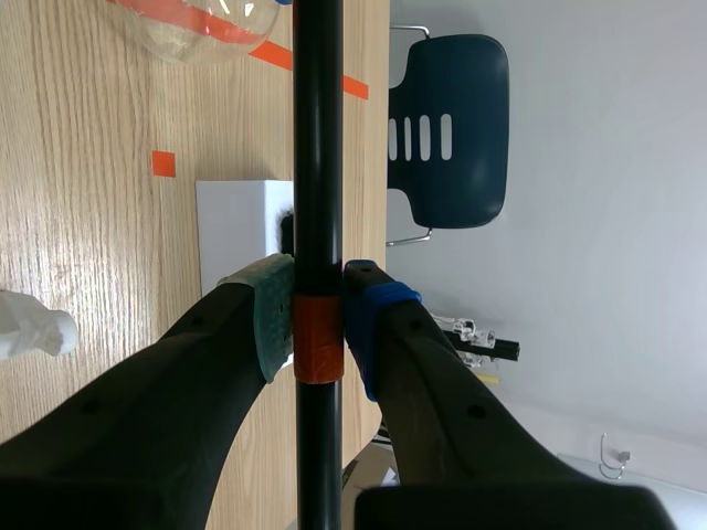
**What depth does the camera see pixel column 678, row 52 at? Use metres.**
around 1.268 metres

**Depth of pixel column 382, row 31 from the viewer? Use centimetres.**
around 61.4 centimetres

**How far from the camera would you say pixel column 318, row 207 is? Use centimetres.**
around 11.3 centimetres

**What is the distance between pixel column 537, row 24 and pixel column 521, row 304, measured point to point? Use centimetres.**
around 109.9 centimetres

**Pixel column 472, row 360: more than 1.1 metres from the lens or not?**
yes

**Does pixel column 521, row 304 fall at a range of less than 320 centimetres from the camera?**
yes

